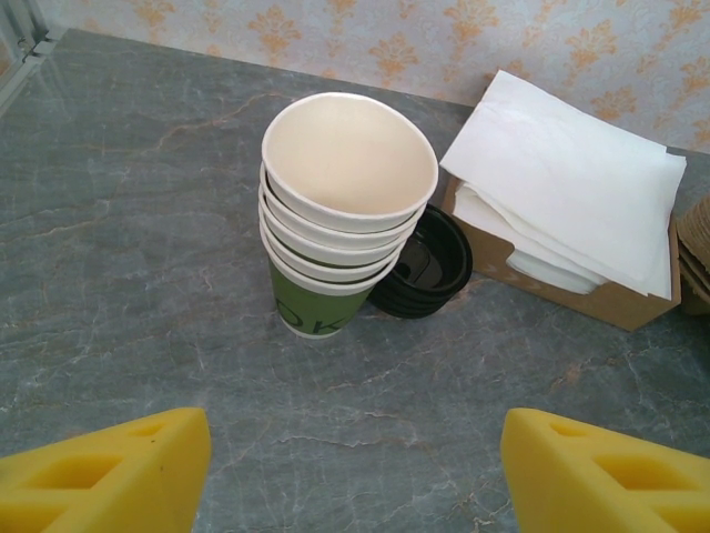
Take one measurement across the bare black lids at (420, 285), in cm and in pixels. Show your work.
Actual span: about 9.0 cm
Edge pixels: (400, 317), (458, 227)
Apparent span = sqrt((458 - 400)^2 + (317 - 227)^2) = 107 px
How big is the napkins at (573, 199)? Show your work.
Actual span: about 21.8 cm
Edge pixels: (451, 143), (667, 243)
Apparent span = sqrt((667 - 451)^2 + (243 - 143)^2) = 238 px
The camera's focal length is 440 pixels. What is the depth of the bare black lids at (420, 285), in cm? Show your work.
Depth = focal length * actual span / apparent span = 440 * 9.0 / 107 = 37.0 cm
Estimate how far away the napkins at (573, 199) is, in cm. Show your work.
Depth = focal length * actual span / apparent span = 440 * 21.8 / 238 = 40.3 cm
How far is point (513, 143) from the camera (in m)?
0.420
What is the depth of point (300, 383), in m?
0.326
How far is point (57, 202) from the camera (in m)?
0.371
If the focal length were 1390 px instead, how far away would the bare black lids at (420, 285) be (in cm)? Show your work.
Depth = focal length * actual span / apparent span = 1390 * 9.0 / 107 = 116.9 cm
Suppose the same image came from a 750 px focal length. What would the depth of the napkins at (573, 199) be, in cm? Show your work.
Depth = focal length * actual span / apparent span = 750 * 21.8 / 238 = 68.7 cm
